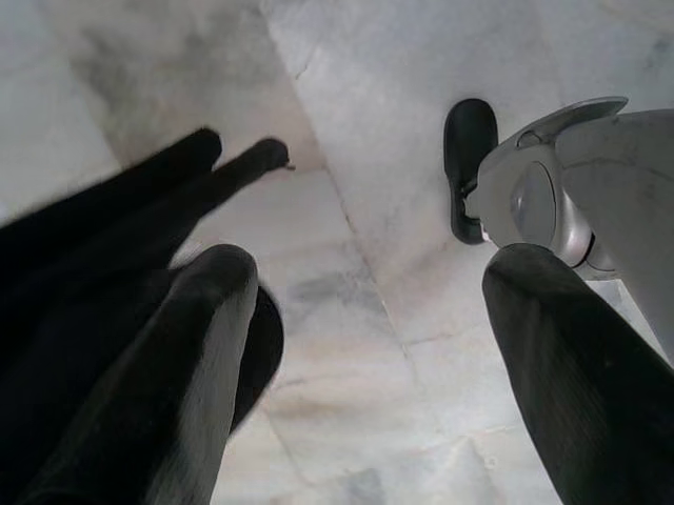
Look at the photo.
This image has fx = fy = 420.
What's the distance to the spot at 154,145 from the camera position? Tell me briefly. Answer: Close to 24.3in.
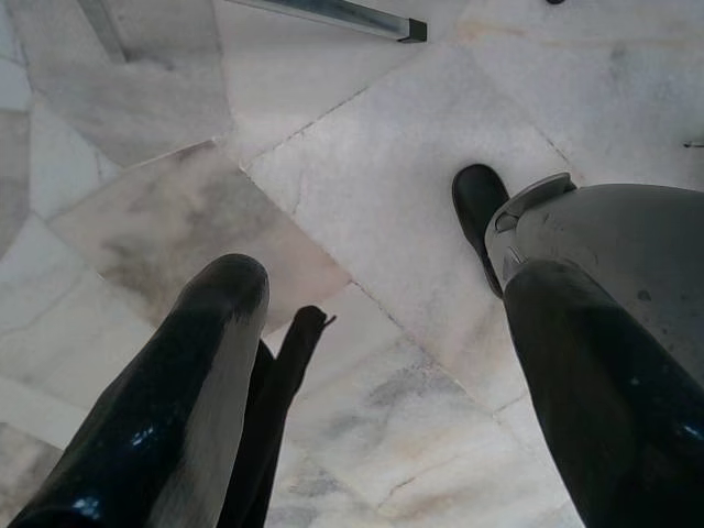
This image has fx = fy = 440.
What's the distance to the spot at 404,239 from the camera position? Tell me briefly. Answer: Close to 24.3in.
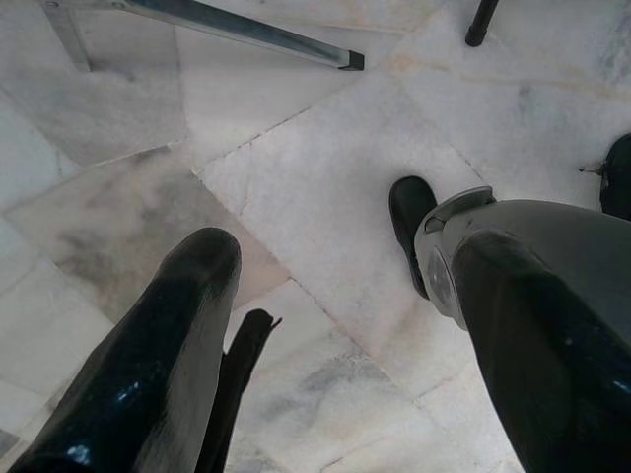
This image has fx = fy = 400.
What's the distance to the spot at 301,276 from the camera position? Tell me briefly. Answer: Close to 24.9in.
